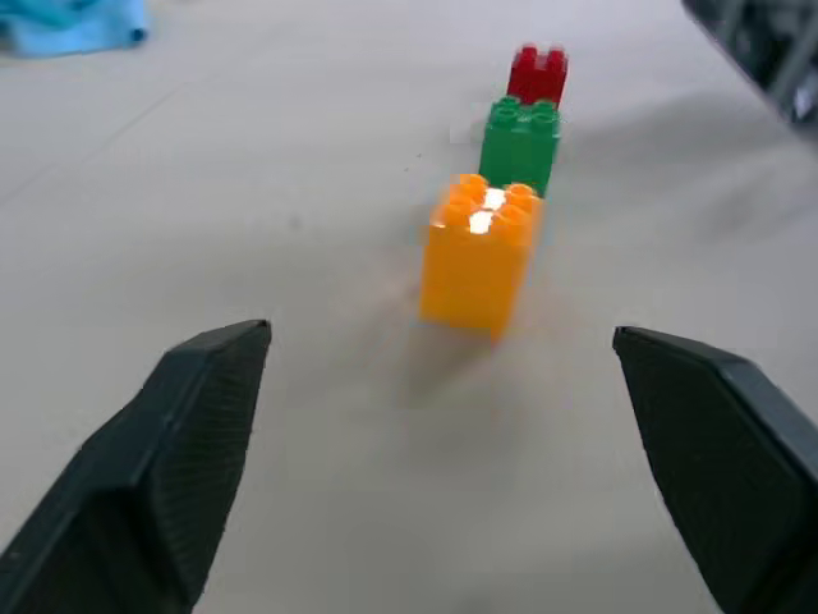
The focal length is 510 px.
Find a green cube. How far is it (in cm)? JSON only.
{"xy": [520, 140], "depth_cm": 22.4}
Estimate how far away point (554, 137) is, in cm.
22.3
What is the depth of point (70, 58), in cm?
38.7
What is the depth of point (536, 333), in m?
0.17
